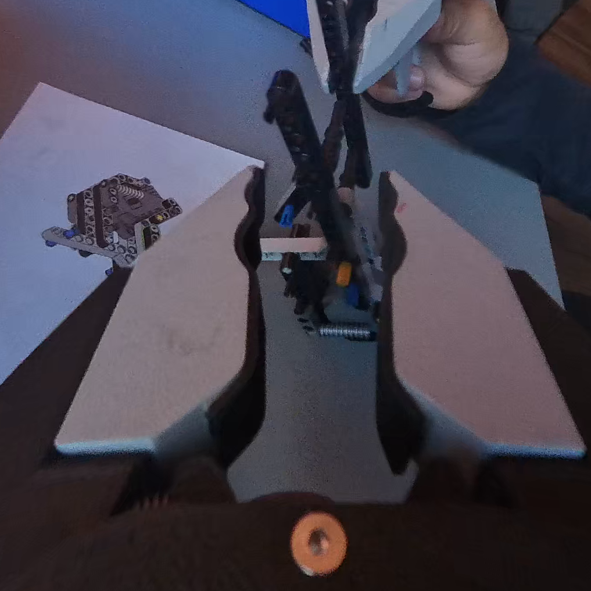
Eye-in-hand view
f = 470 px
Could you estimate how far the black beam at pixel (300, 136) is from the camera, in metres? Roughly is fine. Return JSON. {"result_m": 0.13}
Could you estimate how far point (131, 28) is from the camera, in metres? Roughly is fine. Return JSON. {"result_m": 0.28}
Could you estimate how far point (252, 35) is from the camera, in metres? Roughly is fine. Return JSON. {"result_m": 0.33}
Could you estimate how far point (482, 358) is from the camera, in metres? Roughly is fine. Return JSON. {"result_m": 0.08}
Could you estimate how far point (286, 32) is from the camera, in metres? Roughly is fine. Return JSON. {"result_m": 0.34}
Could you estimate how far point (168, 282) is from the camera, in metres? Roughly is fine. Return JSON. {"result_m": 0.09}
